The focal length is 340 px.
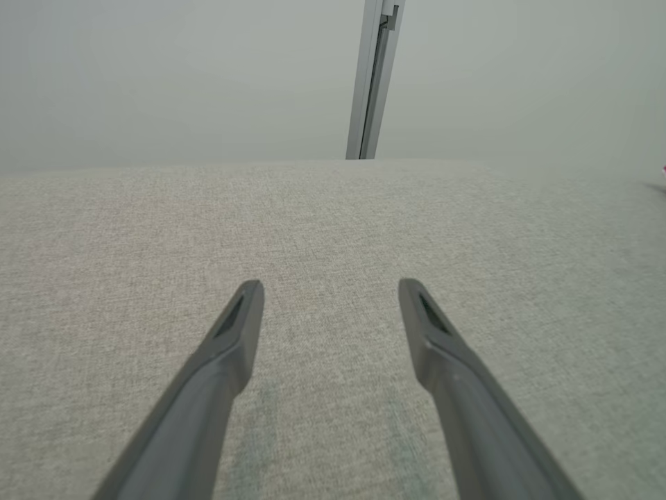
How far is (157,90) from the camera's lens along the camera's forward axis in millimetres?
527

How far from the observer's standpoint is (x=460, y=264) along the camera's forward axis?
0.205 meters

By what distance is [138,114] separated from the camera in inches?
21.23

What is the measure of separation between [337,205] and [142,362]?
16.5cm

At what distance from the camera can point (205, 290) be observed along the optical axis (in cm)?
17.0

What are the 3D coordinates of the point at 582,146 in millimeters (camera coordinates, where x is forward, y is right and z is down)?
(815, 611, -255)

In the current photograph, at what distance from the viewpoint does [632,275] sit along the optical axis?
214 mm

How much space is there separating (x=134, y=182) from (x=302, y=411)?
236 mm

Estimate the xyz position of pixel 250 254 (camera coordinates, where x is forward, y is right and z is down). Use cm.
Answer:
(19.7, -4.8, 0.3)

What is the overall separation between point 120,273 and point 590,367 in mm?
237

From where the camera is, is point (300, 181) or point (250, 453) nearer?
point (250, 453)

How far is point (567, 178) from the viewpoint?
14.48 inches

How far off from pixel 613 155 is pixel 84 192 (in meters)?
1.116

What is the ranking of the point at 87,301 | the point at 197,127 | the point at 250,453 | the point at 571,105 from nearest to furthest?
the point at 250,453 → the point at 87,301 → the point at 197,127 → the point at 571,105

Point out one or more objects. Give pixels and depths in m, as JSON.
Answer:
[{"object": "metal post", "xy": [373, 76], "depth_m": 0.614}]

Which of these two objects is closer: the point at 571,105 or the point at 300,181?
the point at 300,181

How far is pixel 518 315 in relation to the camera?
0.174m

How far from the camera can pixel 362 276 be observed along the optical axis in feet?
0.618
